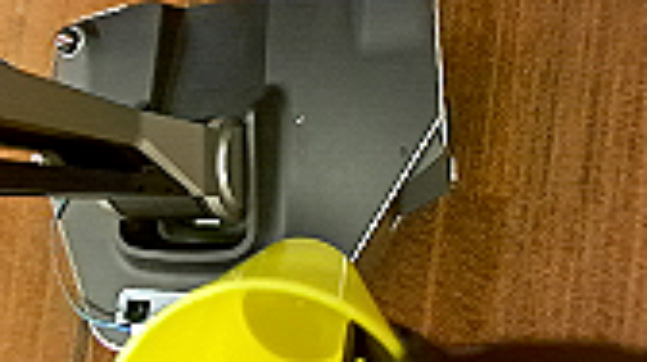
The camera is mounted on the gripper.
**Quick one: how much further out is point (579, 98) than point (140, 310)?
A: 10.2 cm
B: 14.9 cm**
B: 14.9 cm

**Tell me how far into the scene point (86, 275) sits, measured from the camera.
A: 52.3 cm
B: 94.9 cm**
A: 52.3 cm

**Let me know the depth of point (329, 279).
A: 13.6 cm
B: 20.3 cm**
A: 13.6 cm

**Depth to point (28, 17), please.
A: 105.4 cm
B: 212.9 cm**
A: 105.4 cm

